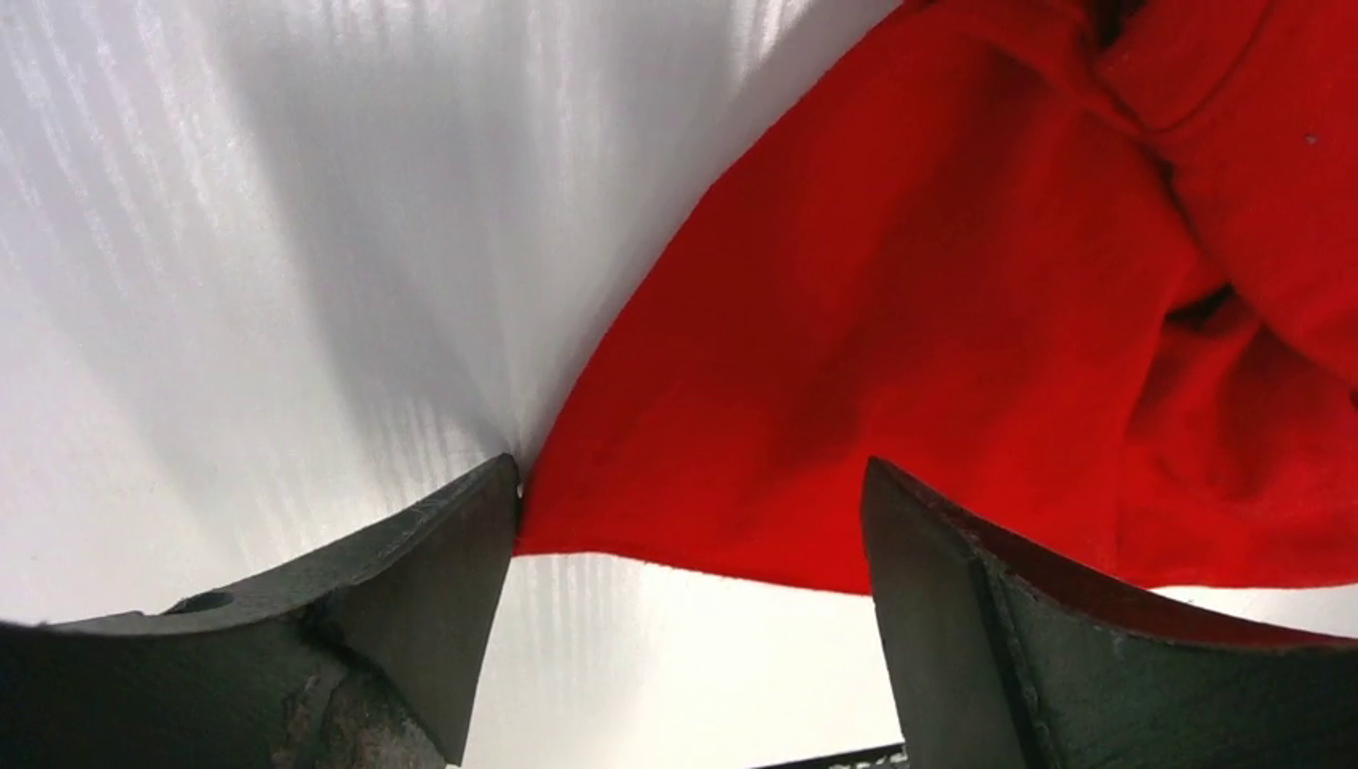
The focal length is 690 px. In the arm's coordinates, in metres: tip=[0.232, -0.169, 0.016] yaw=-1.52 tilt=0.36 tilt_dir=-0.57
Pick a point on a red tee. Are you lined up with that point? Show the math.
Red tee: at (1001, 284)
Going straight down, the gripper lands at: (682, 463)
Gap right in the picture ≈ 0.058 m
Gap up in the picture ≈ 0.043 m
Picture right, in the arm's axes = (cos(yaw), sin(yaw)) = (cos(-1.52), sin(-1.52)) = (0.051, -0.999)
Picture up, in the arm's axes = (-sin(yaw), cos(yaw)) = (0.999, 0.051)
Move = gap right × picture right + gap up × picture up = 0.058 × (0.051, -0.999) + 0.043 × (0.999, 0.051) = (0.046, -0.056) m
New position = tip + move = (0.232, -0.169) + (0.046, -0.056) = (0.278, -0.225) m
Length of the move = √(0.046² + (-0.056)²) = 0.072 m
Lined up (within 0.02 m)? 0.072 ≥ 0.02, so no
